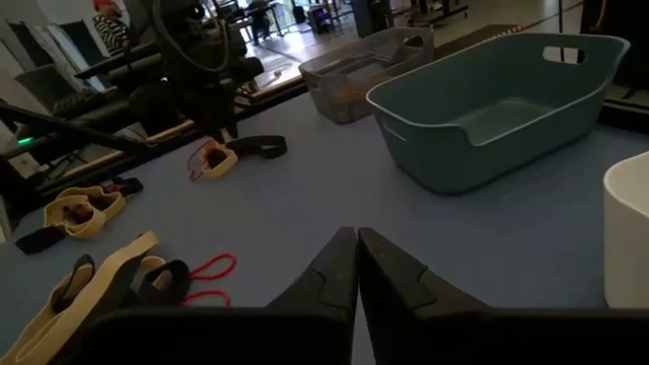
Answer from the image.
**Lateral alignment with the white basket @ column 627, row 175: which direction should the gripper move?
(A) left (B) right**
B

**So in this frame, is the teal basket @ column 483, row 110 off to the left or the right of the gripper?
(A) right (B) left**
A

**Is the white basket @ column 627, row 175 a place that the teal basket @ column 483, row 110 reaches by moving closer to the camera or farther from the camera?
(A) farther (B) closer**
B

